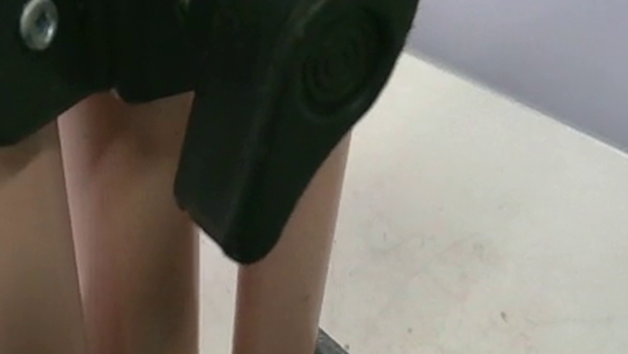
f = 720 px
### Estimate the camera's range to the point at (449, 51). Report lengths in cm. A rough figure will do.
Somewhere near 74 centimetres.

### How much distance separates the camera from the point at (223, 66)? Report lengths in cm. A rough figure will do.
It's about 7 centimetres away.

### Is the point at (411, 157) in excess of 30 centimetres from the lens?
yes

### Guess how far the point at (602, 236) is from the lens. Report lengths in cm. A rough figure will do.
The camera is 54 centimetres from the point at (602, 236).

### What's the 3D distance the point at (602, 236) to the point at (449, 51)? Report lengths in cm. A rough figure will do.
I get 27 centimetres.

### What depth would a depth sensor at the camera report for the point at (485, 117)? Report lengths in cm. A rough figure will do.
64 centimetres or so.

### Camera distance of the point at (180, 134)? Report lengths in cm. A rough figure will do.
The camera is 8 centimetres from the point at (180, 134).

